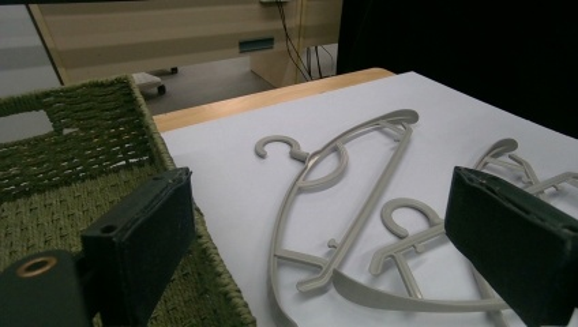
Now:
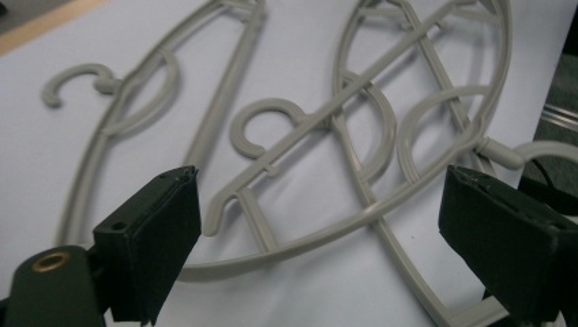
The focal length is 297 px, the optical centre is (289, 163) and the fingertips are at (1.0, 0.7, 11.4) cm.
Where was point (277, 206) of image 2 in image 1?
[417, 272]
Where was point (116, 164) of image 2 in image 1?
[299, 207]
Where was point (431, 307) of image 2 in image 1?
out of view
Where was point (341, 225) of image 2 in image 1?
[467, 303]
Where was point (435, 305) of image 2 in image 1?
out of view
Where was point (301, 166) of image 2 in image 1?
[434, 254]
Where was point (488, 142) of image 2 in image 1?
out of view
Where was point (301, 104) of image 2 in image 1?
[437, 211]
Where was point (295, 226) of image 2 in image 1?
[433, 291]
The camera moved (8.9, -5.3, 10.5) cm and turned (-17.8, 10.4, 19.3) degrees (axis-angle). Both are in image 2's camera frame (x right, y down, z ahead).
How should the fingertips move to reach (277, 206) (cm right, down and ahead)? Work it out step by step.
Match in image 1: (417, 272)
Lens distortion: small
Without the rotation = (417, 272) rotated by (17.8, -10.4, -19.3) degrees = (365, 139)
Parallax in x = 365 - 277 = 88 px
Pixels from centre = 365 - 289 = 76 px
Depth = (focal length · move right - pixels from centre · move ahead) / parallax = (297 · 8.9 - 76 · 10.5) / 88 = (2643.3 - 798) / 88 = 1845.3 / 88 = 21.0 cm
Right of the camera = (x - centre x) · depth / focal length = (277 - 289) · 21.0 / 297 = -0.8 cm
Down from the camera = (y - centre y) · depth / focal length = (206 - 163) · 21.0 / 297 = 3.0 cm
From the fingertips = (right, down, depth) - fingertips = (-0.8, 3.0, 21.0) - (1.0, 0.7, 11.4) = (-1.8, 2.3, 9.6) cm
Is that point where the fingertips would close? no
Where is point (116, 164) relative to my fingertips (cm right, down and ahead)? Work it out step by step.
Match in image 1: (299, 207)
Lens distortion: small
Without the rotation = (299, 207) rotated by (17.8, -10.4, -19.3) degrees = (244, 119)
Parallax in x = 244 - 116 = 128 px
Pixels from centre = 244 - 289 = -45 px
Depth = (focal length · move right - pixels from centre · move ahead) / parallax = (297 · 8.9 - (-45) · 10.5) / 128 = (2643.3 - (-472.5)) / 128 = 3115.8 / 128 = 24.3 cm
Right of the camera ≈ -14.3 cm
Down from the camera ≈ 0.0 cm
From the fingertips = (right, down, depth) - fingertips = (-14.3, 0.0, 24.3) - (1.0, 0.7, 11.4) = (-15.3, -0.7, 12.9) cm
Is that point where the fingertips would close? no
